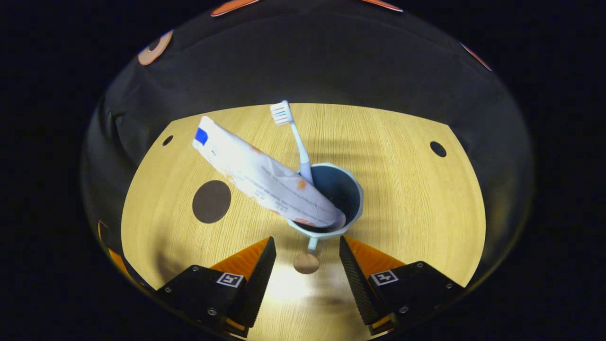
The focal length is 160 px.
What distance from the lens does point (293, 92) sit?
1.110 ft

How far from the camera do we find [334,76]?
0.899 ft

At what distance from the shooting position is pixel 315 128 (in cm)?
32.9

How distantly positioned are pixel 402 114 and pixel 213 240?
0.557 meters

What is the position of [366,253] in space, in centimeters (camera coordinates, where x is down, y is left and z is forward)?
(7.4, -5.2, 10.3)

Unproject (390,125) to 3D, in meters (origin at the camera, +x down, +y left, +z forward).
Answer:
(-0.143, -0.221, 0.323)

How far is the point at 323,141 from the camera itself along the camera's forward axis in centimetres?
30.4

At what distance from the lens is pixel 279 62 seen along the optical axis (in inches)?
9.74

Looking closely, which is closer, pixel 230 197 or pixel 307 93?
pixel 230 197

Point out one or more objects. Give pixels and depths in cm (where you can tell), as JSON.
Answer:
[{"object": "coaster", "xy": [212, 201], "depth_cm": 24.0}, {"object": "round wooden knob", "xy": [306, 263], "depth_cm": 10.1}, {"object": "wooden tabletop", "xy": [416, 208], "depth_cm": 21.0}, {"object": "toothbrush", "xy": [304, 159]}, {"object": "toothpaste", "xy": [263, 177]}]

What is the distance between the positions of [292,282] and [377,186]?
0.720 feet

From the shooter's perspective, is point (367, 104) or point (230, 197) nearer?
point (230, 197)

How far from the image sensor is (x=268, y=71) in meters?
0.273

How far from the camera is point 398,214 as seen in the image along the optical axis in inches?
8.06

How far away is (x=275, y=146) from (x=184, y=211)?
0.254m

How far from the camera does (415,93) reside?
0.808 feet

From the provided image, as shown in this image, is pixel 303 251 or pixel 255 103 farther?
pixel 255 103

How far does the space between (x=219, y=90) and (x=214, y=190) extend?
1.090ft
